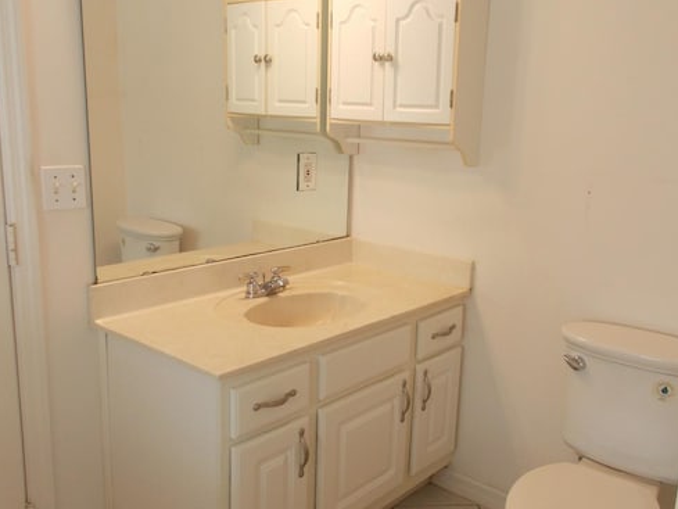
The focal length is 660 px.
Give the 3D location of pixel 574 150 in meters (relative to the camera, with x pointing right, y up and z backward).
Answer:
(0.76, 0.34, -2.09)

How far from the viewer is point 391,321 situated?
2.10 m

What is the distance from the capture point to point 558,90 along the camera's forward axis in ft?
6.91

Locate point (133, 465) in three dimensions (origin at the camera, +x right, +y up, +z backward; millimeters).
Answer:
(-600, -618, -1949)

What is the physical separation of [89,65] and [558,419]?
1.86m

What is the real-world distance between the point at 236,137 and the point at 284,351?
97cm

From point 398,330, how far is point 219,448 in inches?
28.8

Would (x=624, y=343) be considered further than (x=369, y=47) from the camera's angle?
No

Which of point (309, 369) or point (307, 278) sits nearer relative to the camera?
point (309, 369)

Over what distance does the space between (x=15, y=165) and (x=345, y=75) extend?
3.75ft

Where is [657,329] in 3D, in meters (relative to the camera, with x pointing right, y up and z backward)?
(0.98, -0.23, -1.98)

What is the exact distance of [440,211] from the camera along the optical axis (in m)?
2.46

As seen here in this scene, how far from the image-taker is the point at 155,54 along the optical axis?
83.0 inches

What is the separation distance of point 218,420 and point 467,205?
1.21 m

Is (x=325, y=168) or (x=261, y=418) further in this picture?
(x=325, y=168)

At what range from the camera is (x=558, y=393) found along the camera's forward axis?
7.34ft

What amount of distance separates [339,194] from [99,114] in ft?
3.50

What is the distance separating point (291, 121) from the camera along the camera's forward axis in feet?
8.35

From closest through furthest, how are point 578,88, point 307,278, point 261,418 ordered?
point 261,418
point 578,88
point 307,278

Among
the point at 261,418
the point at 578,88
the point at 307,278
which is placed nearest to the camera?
the point at 261,418

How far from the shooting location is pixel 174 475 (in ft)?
5.94

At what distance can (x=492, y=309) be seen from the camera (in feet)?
7.80

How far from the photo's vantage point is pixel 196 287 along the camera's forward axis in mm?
2214
